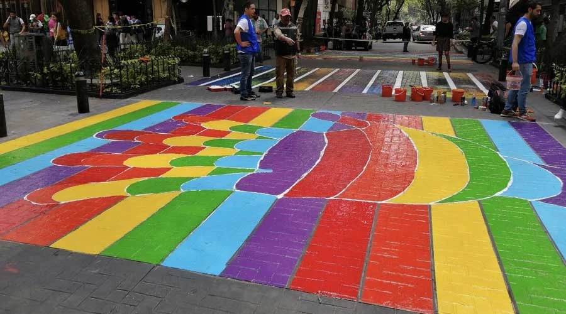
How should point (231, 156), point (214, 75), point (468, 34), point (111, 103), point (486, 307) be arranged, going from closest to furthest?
point (486, 307), point (231, 156), point (111, 103), point (214, 75), point (468, 34)

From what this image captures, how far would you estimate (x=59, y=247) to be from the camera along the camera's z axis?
4.18 m

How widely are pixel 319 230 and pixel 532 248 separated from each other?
1881mm

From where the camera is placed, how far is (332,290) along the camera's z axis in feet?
11.7

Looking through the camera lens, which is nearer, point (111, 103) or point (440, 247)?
point (440, 247)

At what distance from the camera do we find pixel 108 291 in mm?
3512

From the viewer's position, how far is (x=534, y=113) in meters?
9.78

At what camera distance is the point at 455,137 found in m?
8.04

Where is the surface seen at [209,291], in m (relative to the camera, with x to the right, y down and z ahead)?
(-0.54, 0.99, 3.52)

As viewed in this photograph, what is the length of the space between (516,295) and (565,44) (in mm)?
13080

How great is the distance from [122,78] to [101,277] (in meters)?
9.24

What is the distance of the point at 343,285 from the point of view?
143 inches

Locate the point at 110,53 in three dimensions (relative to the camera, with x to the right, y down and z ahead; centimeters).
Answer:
(-601, -361, 1678)

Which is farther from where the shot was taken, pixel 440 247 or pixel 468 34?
pixel 468 34

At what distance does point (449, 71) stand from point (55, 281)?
15692mm

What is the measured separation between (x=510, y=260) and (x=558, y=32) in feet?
63.2

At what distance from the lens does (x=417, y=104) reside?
10812 millimetres

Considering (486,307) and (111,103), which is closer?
(486,307)

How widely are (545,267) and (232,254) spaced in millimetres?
2568

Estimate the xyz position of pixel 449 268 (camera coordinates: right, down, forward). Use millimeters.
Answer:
(1350, 902, 3883)

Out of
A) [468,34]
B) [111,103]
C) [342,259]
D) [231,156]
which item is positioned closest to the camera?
[342,259]

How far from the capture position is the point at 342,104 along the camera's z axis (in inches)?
424

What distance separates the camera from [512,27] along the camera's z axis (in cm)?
2531
